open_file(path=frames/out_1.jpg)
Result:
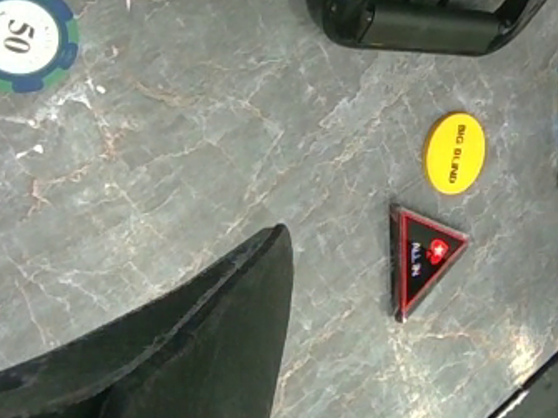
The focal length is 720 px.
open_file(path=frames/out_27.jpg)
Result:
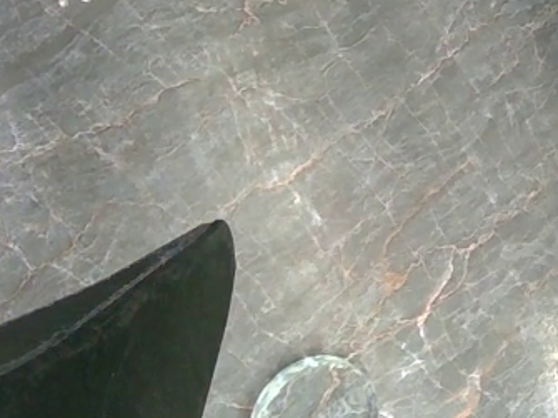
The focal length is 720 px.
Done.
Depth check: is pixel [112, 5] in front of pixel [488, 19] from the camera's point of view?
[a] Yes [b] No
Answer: a
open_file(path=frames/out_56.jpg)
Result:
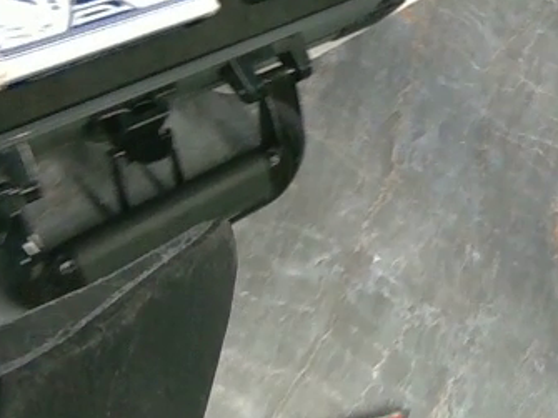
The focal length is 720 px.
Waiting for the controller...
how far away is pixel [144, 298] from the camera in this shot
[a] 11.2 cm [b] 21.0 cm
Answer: a
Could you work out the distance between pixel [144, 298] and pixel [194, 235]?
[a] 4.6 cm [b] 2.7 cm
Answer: b
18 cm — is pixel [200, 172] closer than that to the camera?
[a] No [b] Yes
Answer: a
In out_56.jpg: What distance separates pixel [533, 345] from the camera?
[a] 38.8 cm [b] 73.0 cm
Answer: a
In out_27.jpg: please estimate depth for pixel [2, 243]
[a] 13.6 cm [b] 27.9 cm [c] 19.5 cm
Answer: b
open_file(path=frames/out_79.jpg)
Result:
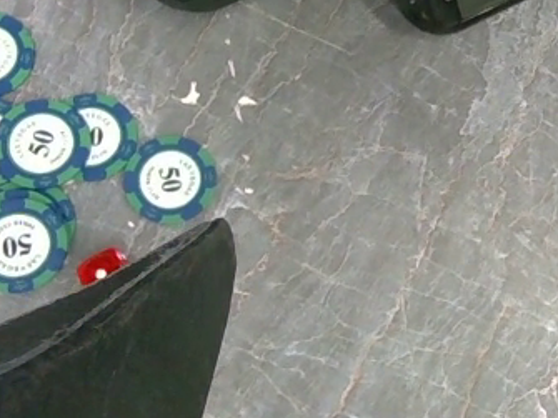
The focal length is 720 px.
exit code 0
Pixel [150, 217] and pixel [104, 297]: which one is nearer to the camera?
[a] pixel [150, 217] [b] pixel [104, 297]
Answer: b
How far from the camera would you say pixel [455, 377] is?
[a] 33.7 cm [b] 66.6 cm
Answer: a
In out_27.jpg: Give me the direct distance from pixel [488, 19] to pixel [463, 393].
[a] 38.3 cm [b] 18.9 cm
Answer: b
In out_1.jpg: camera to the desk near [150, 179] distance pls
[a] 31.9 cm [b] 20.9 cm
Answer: a
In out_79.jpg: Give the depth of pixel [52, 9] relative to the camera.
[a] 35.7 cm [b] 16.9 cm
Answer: a
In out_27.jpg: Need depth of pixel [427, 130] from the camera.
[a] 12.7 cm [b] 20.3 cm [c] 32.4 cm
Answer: c
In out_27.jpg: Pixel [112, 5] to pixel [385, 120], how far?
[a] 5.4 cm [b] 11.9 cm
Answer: b
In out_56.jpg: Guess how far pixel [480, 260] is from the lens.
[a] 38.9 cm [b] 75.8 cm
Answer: a
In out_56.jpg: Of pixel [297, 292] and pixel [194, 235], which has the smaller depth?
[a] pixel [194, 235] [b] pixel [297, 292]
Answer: a
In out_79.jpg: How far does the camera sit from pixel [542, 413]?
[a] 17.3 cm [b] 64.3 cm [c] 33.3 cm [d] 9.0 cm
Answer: c
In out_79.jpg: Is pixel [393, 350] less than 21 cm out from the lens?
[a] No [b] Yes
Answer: a
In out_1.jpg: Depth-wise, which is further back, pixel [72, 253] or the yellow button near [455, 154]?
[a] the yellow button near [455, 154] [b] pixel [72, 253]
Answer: a
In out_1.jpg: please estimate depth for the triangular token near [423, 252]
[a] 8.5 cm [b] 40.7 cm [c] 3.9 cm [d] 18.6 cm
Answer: b
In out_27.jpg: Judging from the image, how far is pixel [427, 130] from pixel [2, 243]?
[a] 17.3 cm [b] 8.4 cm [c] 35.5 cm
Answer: a
